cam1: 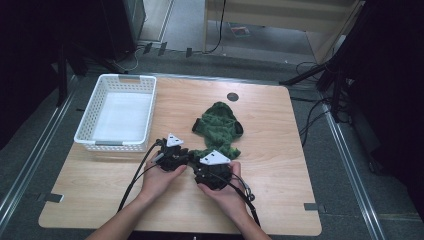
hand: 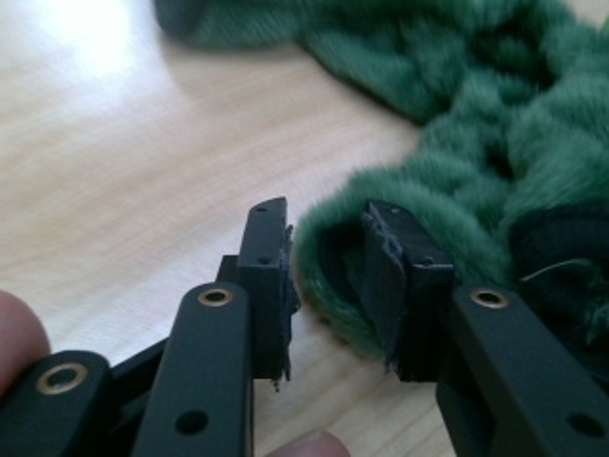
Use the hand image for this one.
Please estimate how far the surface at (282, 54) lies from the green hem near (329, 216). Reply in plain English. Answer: The distance of the surface at (282, 54) from the green hem near (329, 216) is about 8.4 cm.
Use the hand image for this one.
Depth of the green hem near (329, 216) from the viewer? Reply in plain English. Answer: Along the camera's viewing axis, the green hem near (329, 216) is 9.9 cm out.
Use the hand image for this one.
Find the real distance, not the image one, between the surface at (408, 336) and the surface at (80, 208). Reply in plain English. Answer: The surface at (80, 208) lies at a distance from the surface at (408, 336) of about 8.8 cm.
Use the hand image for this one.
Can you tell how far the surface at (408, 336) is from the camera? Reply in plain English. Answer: The z-distance from the camera to the surface at (408, 336) is 7.5 cm.
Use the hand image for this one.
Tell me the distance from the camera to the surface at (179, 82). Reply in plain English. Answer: The surface at (179, 82) is at a depth of 13.7 cm.
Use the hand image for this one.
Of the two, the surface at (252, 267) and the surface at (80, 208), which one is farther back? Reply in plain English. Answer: Comparing the surface at (80, 208) and the surface at (252, 267), the more distant object is the surface at (80, 208).
